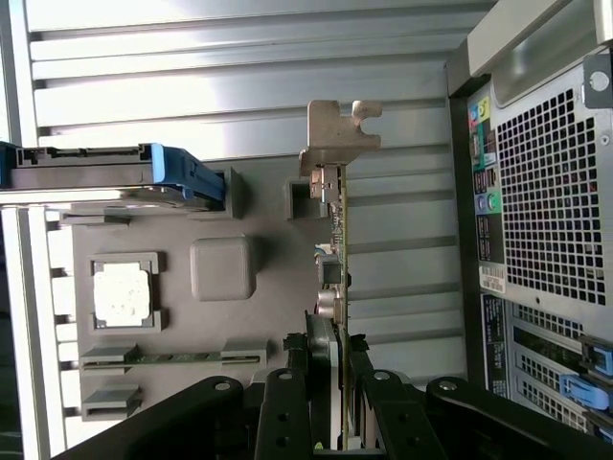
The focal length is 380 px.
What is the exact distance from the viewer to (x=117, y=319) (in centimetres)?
29.9

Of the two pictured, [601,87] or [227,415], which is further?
[601,87]

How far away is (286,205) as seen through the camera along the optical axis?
278 millimetres

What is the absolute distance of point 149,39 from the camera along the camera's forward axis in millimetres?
318

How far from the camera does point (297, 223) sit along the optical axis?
1.037 ft

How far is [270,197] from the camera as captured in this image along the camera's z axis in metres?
0.32

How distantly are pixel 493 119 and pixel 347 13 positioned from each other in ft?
0.50

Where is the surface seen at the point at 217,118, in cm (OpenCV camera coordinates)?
(-7.4, -9.9, 32.0)

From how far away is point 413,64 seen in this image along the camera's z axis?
1.046 feet

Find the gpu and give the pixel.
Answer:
(336, 241)

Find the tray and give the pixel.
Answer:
(283, 273)

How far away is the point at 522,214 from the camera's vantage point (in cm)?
24.6

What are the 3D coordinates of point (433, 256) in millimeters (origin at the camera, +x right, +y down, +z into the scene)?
(109, 18, 322)

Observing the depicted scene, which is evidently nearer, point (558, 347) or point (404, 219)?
point (558, 347)

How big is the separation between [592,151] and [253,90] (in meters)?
0.24

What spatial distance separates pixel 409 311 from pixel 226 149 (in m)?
0.21

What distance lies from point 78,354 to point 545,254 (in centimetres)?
36.4

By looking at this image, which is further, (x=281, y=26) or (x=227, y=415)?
(x=281, y=26)

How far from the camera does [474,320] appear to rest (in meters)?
0.31
